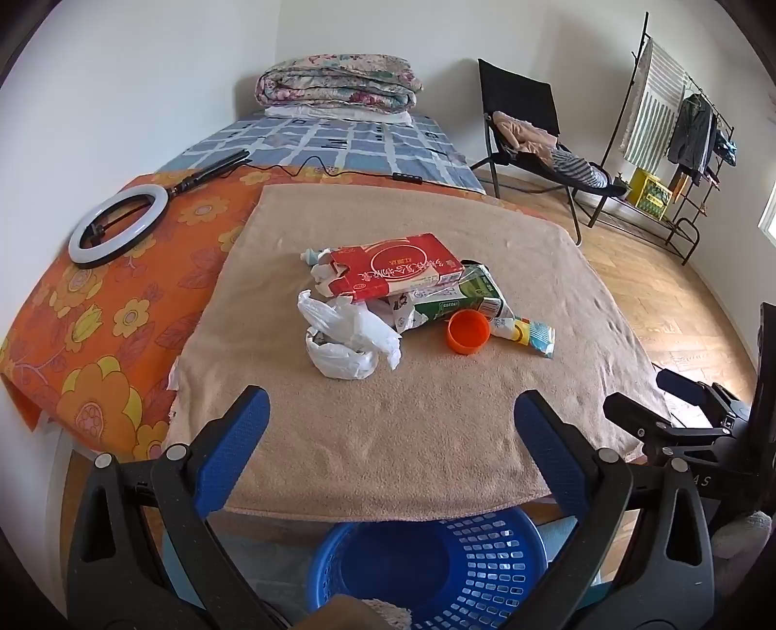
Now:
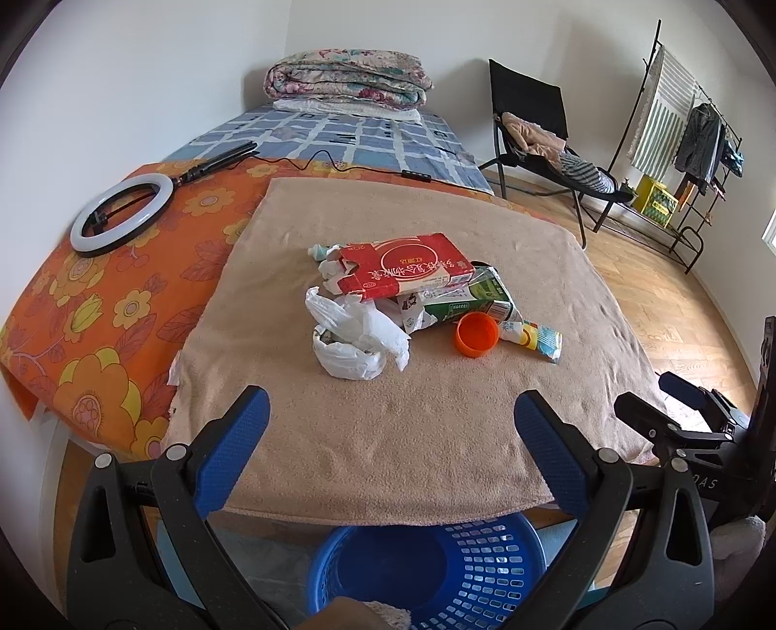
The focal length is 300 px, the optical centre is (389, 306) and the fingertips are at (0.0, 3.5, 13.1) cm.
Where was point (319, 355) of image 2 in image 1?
[313, 356]
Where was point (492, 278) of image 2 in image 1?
[482, 276]
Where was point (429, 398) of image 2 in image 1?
[422, 395]
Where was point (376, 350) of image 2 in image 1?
[367, 349]
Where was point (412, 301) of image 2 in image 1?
[403, 301]
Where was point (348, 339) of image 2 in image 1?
[340, 340]
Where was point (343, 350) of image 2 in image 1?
[335, 351]
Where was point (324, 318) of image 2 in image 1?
[316, 320]
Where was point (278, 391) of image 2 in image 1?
[273, 392]
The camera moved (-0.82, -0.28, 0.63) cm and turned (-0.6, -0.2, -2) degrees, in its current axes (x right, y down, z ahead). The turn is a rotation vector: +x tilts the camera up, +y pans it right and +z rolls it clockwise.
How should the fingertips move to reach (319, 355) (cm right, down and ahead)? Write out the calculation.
In image 1: (313, 356)
Lens distortion: small
With the camera's turn undone = (313, 356) rotated by (0.6, 0.2, 2) degrees = (313, 350)
Shift in x = 313 - 319 = -6 px, too small to triangulate
Estimated depth: about 24.6 cm
Right of the camera: about -5.8 cm
Down from the camera: about 4.2 cm
From the fingertips = (right, down, depth) - fingertips = (-5.8, 4.2, 24.6) - (0.0, 3.5, 13.1) = (-5.8, 0.7, 11.5) cm
If I closed now, would that point be between the fingertips? no
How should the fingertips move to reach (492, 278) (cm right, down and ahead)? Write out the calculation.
In image 1: (482, 276)
Lens distortion: small
With the camera's turn undone = (482, 276) rotated by (0.6, 0.2, 2) degrees = (484, 276)
Shift in x = 484 - 492 = -8 px, too small to triangulate
Estimated depth: about 34.1 cm
Right of the camera: about 12.3 cm
Down from the camera: about -3.3 cm
From the fingertips = (right, down, depth) - fingertips = (12.3, -3.3, 34.1) - (0.0, 3.5, 13.1) = (12.3, -6.8, 21.0) cm
If I closed now, would that point be between the fingertips? no
